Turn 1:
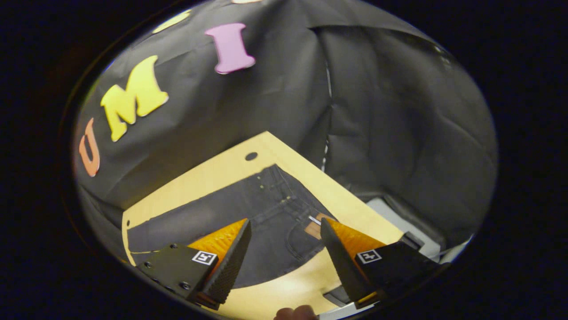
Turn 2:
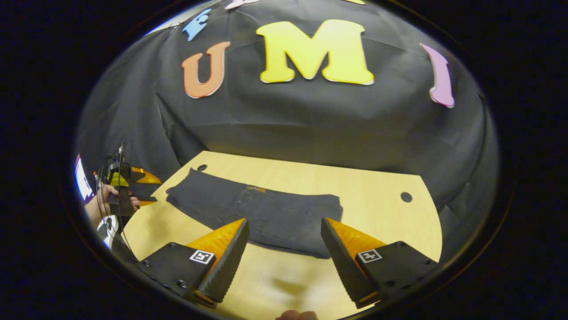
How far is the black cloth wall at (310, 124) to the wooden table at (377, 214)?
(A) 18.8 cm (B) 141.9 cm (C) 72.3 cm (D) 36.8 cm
(D)

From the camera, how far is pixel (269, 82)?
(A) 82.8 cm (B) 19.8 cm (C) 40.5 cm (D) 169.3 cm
(C)

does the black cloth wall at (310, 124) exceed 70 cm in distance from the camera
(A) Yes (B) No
(B)

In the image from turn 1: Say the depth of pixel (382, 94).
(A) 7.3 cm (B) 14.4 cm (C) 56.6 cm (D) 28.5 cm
(C)

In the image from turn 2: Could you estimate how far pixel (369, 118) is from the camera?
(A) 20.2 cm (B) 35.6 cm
(B)

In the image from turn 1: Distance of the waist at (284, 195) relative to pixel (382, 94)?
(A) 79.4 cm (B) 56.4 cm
(A)

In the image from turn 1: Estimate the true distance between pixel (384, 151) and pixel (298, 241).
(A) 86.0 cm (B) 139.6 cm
(A)

